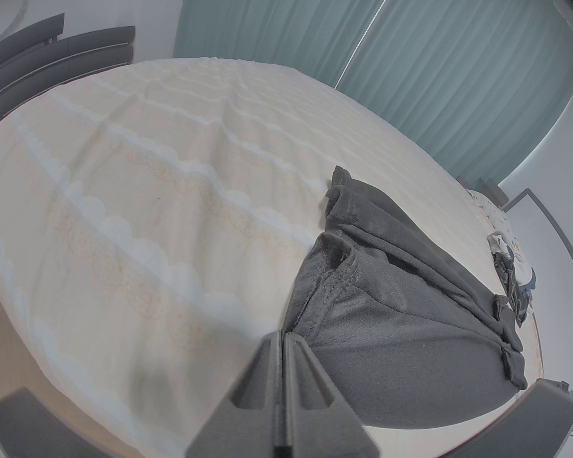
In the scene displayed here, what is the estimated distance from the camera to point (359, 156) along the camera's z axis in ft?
0.995

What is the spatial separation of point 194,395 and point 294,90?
627 millimetres

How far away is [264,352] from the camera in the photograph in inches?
2.71

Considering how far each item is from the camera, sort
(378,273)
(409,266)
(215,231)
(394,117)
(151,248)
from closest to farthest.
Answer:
(151,248) < (215,231) < (378,273) < (409,266) < (394,117)

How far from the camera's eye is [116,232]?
8.4 cm

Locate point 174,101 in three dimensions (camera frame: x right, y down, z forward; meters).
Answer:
(-0.148, -0.174, 0.196)

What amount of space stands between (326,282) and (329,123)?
35.9 cm

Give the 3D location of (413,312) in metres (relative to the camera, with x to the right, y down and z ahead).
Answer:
(0.111, 0.071, 0.133)

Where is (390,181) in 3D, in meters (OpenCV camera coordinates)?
(0.184, -0.087, 0.301)

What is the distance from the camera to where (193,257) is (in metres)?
0.095

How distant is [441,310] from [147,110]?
1.302ft

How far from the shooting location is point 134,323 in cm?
6.5

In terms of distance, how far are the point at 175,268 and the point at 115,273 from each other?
0.034 metres

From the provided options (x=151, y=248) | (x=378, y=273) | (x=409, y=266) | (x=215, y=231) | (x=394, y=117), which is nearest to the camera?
(x=151, y=248)

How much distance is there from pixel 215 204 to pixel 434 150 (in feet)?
6.046

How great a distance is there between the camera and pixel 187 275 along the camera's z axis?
89mm

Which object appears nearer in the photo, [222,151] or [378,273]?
[378,273]

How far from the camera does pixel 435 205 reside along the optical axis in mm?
357

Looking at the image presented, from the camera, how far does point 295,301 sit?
0.340 feet

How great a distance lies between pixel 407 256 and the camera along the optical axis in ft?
0.495

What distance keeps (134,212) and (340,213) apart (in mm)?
145

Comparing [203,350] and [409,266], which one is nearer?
[203,350]

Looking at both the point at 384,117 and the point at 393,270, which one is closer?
the point at 393,270
